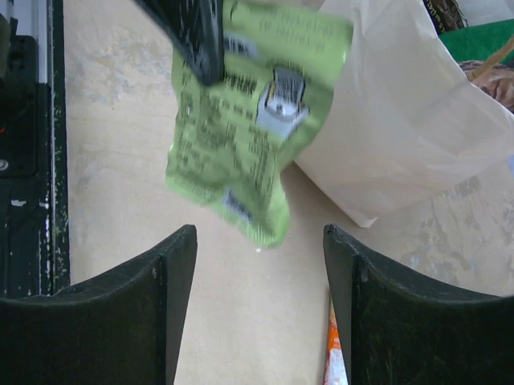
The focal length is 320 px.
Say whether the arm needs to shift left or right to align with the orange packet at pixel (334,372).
Right

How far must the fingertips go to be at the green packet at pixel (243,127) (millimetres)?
~49 mm

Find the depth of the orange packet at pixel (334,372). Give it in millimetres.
~384 mm

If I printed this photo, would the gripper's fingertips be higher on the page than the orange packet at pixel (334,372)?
Yes

